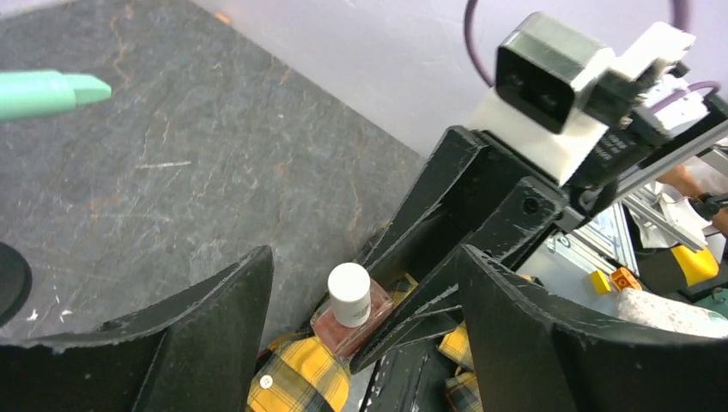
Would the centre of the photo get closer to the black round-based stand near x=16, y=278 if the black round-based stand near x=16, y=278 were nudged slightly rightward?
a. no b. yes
b

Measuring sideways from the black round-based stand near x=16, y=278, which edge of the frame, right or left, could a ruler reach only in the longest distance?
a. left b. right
b

